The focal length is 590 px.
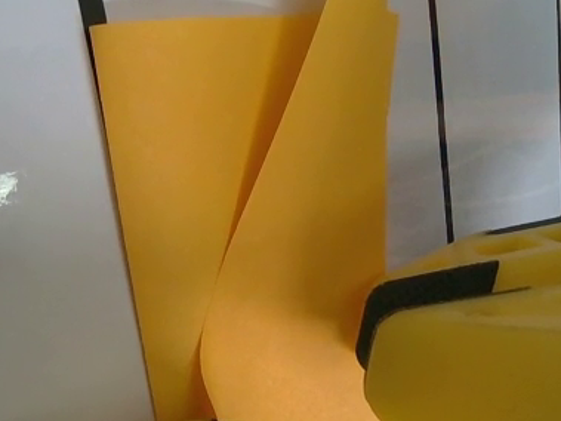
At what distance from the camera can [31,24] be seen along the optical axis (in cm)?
7.1

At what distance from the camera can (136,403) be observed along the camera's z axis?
0.277 ft

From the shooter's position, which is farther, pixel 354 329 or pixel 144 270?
pixel 354 329

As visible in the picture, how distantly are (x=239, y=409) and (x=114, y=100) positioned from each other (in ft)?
0.175

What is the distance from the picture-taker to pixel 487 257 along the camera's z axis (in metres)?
0.107

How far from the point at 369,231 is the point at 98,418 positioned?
0.062 metres

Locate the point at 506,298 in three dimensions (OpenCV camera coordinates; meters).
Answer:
(0.031, 0.012, 0.084)

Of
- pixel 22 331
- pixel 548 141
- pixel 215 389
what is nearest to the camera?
pixel 22 331

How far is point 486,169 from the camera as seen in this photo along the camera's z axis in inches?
7.15

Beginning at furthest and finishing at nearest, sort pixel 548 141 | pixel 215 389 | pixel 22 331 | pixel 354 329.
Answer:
pixel 548 141, pixel 354 329, pixel 215 389, pixel 22 331

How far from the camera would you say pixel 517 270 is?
0.340 feet

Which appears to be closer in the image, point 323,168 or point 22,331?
point 22,331

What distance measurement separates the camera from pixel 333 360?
0.365 feet

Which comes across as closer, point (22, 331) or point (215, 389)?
point (22, 331)

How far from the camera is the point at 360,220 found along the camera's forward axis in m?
0.115

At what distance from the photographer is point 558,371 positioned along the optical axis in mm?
69

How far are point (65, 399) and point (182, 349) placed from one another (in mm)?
20

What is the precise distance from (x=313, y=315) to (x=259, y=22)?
0.052 m

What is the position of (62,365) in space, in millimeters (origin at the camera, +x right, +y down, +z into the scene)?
(-29, 21, 75)

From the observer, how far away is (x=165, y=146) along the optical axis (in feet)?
0.280

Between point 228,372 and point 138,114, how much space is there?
4.3 cm

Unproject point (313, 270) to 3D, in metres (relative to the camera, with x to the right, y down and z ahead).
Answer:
(0.006, 0.011, 0.106)

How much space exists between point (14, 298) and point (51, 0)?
0.038m
